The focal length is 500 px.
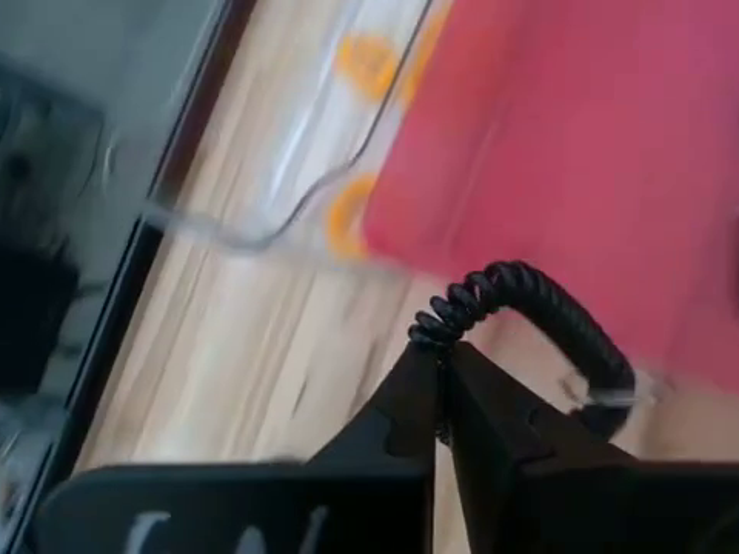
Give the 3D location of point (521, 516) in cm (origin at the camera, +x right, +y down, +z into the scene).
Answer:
(1.8, 2.9, 5.9)

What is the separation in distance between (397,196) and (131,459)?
0.300 metres

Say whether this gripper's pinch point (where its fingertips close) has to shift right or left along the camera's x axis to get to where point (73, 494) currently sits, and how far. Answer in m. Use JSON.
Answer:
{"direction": "left", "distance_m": 0.037}

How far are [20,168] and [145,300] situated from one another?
3.053 meters

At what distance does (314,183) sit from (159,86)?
231.3 cm

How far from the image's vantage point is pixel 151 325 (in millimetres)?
410

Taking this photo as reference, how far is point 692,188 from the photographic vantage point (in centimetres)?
21.5

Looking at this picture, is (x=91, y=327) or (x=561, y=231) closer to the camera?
(x=561, y=231)

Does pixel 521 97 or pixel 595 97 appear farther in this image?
pixel 521 97

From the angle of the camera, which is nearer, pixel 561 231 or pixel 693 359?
pixel 693 359

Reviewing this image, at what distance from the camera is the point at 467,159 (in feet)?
0.914

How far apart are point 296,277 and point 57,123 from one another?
304.4 centimetres

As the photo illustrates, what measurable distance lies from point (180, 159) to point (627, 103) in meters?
0.354

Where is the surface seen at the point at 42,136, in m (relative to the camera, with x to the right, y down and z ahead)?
(-1.800, -0.778, 2.838)

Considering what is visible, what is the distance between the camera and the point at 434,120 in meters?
0.251

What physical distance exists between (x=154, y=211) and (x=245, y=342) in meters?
0.166

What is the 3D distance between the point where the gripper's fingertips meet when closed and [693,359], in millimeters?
149

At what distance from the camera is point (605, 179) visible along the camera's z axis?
23.8 cm

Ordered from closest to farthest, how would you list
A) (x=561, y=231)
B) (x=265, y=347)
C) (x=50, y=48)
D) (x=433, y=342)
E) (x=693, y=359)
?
(x=433, y=342)
(x=693, y=359)
(x=561, y=231)
(x=265, y=347)
(x=50, y=48)

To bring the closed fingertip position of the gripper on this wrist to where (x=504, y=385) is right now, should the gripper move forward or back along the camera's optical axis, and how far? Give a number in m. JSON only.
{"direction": "back", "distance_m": 0.027}

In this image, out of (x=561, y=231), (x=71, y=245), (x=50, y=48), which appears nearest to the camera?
(x=561, y=231)

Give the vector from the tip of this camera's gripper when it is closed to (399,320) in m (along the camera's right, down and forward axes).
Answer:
(0.001, 0.005, 0.176)

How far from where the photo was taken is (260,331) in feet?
1.124

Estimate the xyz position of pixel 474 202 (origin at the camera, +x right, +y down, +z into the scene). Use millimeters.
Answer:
(59, -41, 274)

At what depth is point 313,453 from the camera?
294 millimetres

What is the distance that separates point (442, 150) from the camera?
26.2 centimetres

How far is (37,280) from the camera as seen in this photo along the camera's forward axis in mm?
2148
